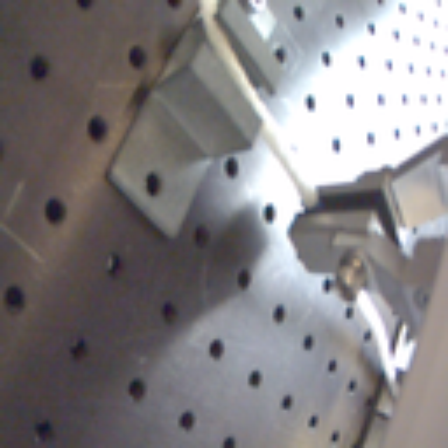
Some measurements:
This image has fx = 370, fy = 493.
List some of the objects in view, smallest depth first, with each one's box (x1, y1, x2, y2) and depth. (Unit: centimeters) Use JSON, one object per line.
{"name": "gray metal bracket", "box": [217, 0, 284, 94], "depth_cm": 11.3}
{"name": "gray metal bracket", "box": [108, 24, 259, 238], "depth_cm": 11.8}

